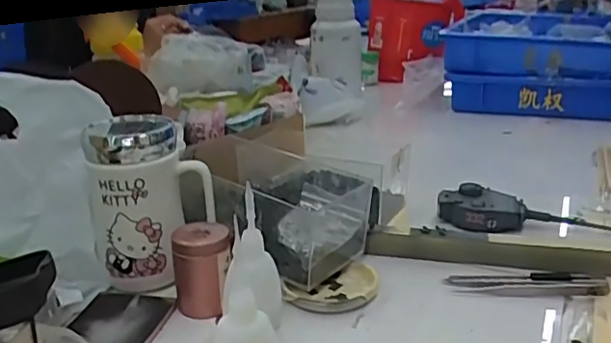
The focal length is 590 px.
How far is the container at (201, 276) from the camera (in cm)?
46.6
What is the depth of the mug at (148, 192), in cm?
50.6
